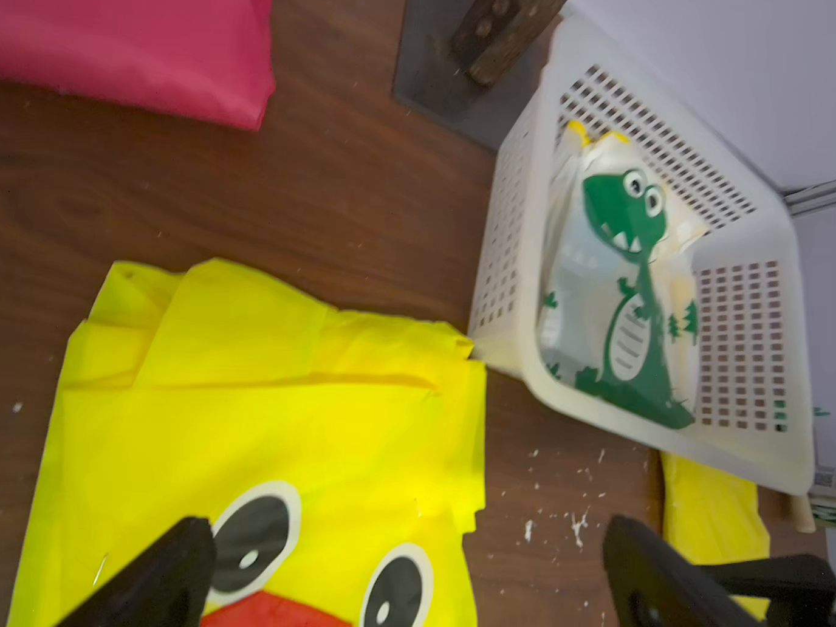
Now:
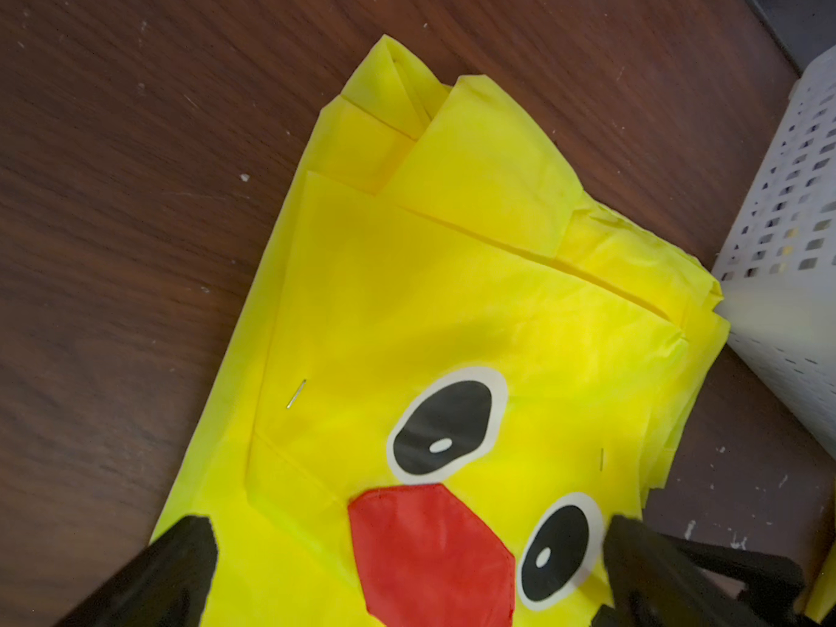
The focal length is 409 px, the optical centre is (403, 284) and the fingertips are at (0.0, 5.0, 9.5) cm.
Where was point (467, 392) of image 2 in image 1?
[260, 507]
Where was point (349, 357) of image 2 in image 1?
[142, 520]
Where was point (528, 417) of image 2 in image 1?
[326, 504]
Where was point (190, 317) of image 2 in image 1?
out of view
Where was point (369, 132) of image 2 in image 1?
[117, 338]
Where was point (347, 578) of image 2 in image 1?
out of view
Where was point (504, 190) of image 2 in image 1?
[247, 339]
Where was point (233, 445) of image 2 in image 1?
out of view
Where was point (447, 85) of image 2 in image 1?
[179, 279]
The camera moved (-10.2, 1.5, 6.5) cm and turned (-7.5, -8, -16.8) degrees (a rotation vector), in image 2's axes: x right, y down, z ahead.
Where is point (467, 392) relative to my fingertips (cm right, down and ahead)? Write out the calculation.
Match in image 1: (260, 507)
Lens distortion: small
Without the rotation = (260, 507) rotated by (7.5, 8, 16.8) degrees = (282, 397)
Disparity in x = 282 - 467 = -185 px
Pixels from centre = 282 - 403 = -121 px
Depth = (focal length · move right - pixels from centre · move ahead) / disparity = (409 · (-10.2) - (-121) · 6.5) / (-185) = (-4171.8 - (-786.5)) / (-185) = -3385.3 / (-185) = 18.3 cm
Right of the camera ≈ 2.9 cm
Down from the camera ≈ 4.5 cm
Offset = (right, down, depth) - fingertips = (2.9, 4.5, 18.3) - (0.0, 5.0, 9.5) = (2.9, -0.5, 8.8) cm
Would the fingertips close on that exact spot? no
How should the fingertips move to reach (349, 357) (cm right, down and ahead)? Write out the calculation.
Match in image 1: (142, 520)
Lens distortion: small
Without the rotation = (142, 520) rotated by (7.5, 8, 16.8) degrees = (185, 374)
Disparity in x = 185 - 349 = -164 px
Pixels from centre = 185 - 403 = -218 px
Depth = (focal length · move right - pixels from centre · move ahead) / disparity = (409 · (-10.2) - (-218) · 6.5) / (-164) = (-4171.8 - (-1417)) / (-164) = -2754.8 / (-164) = 16.8 cm
Right of the camera ≈ -2.2 cm
Down from the camera ≈ 2.8 cm
Offset = (right, down, depth) - fingertips = (-2.2, 2.8, 16.8) - (0.0, 5.0, 9.5) = (-2.2, -2.2, 7.3) cm
Would the fingertips close on that exact spot? no
